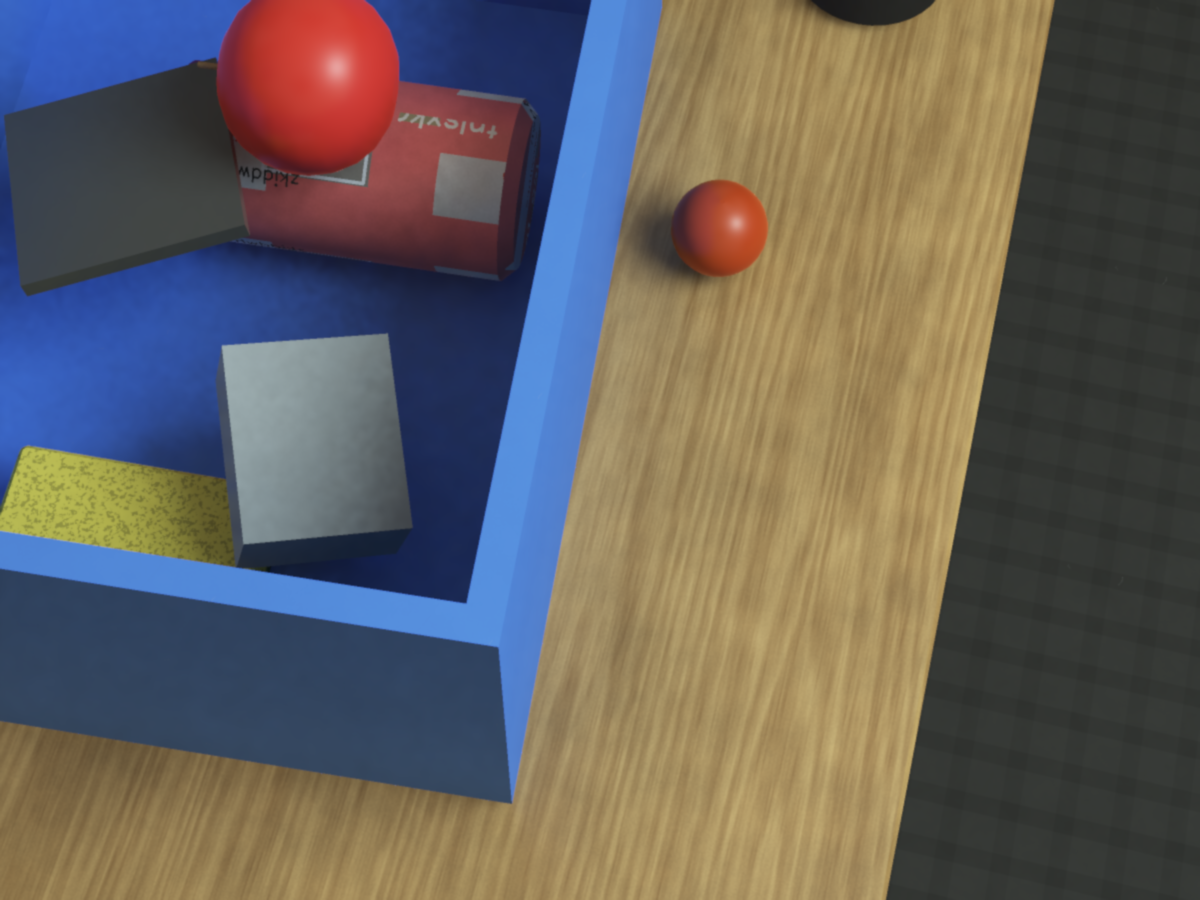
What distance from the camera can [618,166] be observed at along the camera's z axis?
88.5cm

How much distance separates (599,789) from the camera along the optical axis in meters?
0.83

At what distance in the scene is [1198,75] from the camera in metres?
2.09

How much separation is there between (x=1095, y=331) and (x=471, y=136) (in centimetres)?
119.6

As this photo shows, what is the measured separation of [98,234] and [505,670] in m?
0.27

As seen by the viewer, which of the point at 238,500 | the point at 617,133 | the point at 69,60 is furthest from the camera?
the point at 69,60

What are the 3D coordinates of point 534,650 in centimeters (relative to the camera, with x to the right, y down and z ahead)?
(-2.6, 7.9, 82.8)

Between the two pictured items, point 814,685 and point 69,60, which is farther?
point 69,60

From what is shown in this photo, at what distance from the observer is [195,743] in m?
0.83

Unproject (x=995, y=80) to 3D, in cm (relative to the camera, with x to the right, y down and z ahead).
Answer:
(18.7, -17.4, 99.2)

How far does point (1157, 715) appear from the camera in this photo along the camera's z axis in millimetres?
1787

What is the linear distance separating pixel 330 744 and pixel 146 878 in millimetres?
93

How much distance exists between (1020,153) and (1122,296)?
104.2 cm

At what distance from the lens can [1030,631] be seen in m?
1.82

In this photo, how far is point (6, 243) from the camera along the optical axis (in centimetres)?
94.2

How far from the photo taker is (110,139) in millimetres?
869

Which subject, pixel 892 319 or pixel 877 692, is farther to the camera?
pixel 892 319
